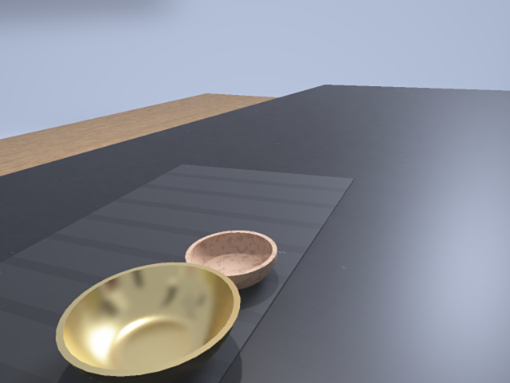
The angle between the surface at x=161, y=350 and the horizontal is 0 degrees.
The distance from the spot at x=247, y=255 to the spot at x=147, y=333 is 3 in.
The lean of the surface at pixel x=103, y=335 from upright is 47 degrees.
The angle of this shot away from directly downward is 69 degrees.
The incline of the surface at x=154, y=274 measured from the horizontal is 68 degrees.
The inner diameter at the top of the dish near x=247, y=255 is 2 in.
